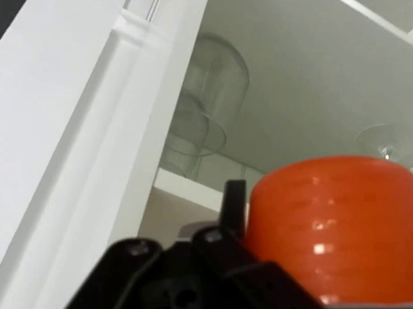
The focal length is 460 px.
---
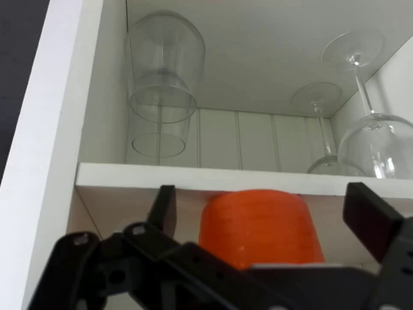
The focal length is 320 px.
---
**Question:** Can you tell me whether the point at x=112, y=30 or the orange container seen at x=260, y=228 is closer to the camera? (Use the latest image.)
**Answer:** the orange container seen at x=260, y=228

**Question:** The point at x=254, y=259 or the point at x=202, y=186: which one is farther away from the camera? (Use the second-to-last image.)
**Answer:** the point at x=202, y=186

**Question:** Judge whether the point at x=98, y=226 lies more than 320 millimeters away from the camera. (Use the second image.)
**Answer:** no

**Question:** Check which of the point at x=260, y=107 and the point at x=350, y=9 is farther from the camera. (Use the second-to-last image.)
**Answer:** the point at x=260, y=107

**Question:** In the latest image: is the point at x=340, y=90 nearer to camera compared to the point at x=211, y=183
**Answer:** no

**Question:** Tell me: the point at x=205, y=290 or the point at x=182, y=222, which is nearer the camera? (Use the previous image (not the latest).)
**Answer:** the point at x=205, y=290

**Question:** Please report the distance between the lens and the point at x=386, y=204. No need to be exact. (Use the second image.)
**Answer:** 132 millimeters

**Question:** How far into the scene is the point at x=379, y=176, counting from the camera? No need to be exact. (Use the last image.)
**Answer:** 338 millimeters

